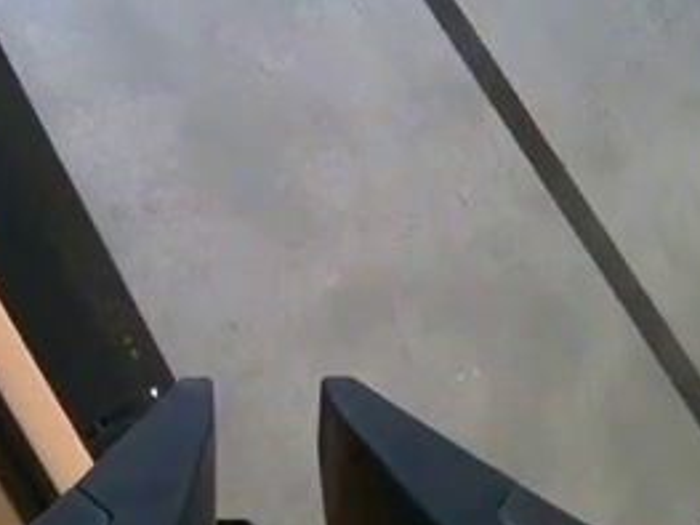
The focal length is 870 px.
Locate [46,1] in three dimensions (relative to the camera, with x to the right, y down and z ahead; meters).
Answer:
(-0.553, -0.478, 1.518)

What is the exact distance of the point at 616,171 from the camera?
81.87 inches

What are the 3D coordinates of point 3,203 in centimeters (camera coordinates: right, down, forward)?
(-41.9, -7.2, 100.2)

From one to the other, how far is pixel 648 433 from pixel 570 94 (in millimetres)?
761

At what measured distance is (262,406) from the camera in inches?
58.14

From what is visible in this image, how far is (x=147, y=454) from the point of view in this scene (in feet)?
0.264

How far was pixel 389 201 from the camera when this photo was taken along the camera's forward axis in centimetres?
174.6

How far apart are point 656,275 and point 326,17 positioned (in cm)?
90.9

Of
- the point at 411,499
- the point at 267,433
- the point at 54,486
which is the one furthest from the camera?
the point at 267,433

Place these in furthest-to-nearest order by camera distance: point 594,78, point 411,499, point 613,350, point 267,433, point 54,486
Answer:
1. point 594,78
2. point 613,350
3. point 267,433
4. point 54,486
5. point 411,499

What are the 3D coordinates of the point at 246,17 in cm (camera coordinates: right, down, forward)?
(-21.0, -48.8, 172.5)

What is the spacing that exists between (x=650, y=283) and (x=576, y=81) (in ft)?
1.602

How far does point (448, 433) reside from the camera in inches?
64.58

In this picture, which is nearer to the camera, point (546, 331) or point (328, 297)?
point (328, 297)

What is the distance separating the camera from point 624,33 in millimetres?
2253

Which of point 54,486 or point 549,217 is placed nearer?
point 54,486

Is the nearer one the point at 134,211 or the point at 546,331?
the point at 134,211

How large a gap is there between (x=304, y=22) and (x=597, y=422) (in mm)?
987

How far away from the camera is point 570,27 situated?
2165 millimetres

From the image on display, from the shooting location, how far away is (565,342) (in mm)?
1847

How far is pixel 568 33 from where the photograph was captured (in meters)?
2.160

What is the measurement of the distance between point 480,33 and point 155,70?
78.9 centimetres

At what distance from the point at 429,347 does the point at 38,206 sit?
34.27 inches
